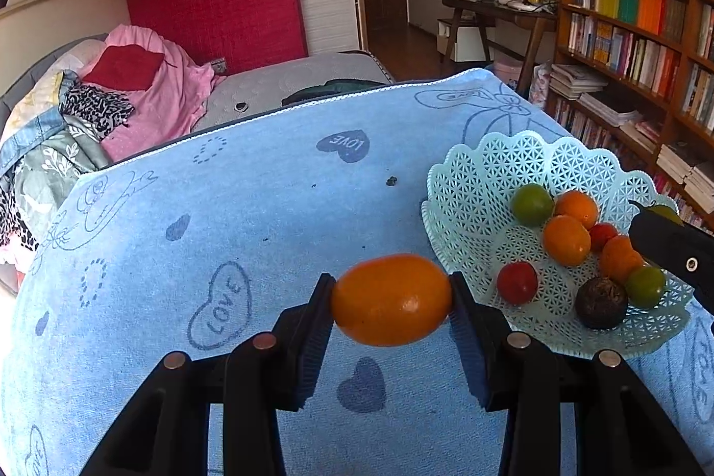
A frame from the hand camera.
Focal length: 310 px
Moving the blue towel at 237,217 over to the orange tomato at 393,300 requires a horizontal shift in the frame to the right.
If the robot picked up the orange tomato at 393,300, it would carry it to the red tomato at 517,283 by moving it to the right in the frame.
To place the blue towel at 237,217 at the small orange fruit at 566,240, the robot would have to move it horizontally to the right in the image.
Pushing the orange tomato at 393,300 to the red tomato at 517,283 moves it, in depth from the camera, farther
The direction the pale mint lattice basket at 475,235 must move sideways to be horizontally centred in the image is left.
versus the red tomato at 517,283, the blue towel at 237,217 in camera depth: farther
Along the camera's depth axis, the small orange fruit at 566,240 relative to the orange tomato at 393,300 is farther.
